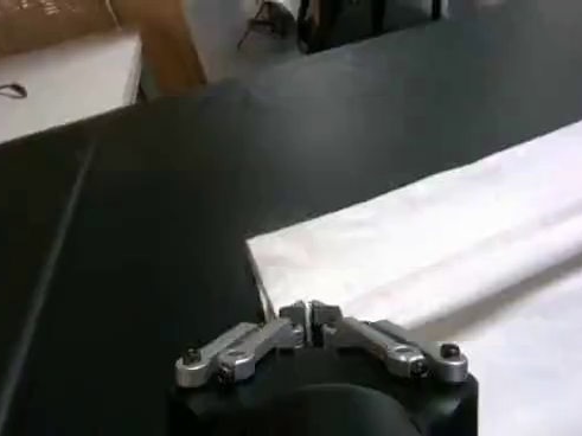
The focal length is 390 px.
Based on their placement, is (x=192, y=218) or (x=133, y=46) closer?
(x=192, y=218)

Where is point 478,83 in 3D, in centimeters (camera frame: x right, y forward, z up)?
(21.4, 44.4, 15.4)

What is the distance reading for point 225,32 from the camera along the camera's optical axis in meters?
3.769

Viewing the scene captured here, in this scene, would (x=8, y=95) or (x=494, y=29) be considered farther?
(x=8, y=95)

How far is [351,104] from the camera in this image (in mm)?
469

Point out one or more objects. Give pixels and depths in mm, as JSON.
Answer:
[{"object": "T-shirt", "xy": [505, 250], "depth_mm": 252}]

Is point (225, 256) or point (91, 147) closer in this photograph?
point (225, 256)

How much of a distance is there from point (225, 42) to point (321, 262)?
3.733 meters

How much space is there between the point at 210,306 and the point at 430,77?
1.254 feet

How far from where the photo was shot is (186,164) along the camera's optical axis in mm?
447

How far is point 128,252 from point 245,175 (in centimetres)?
13.6

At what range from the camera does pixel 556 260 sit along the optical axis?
24.0 cm

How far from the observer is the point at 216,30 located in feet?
12.645

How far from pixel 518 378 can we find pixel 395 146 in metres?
0.249

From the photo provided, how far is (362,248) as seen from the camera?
0.282m

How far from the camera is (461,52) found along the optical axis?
1.668 ft

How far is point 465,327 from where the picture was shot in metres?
0.221

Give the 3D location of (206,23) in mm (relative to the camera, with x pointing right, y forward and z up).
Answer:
(-888, 4095, 2055)
